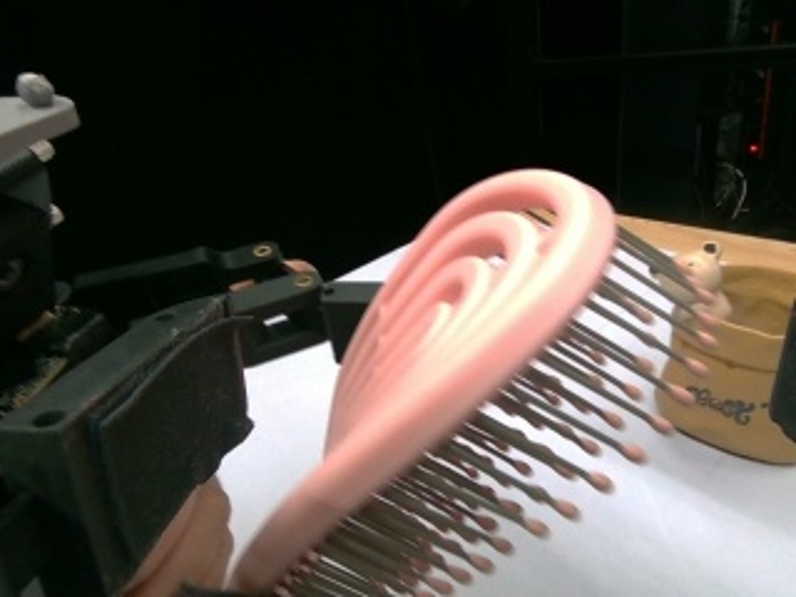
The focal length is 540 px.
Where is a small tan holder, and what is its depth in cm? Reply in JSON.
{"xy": [727, 421], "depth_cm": 26.1}
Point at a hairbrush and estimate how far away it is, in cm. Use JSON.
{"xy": [493, 361], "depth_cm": 7.0}
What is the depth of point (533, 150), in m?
1.516
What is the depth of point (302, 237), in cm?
126.2
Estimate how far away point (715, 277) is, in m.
0.248
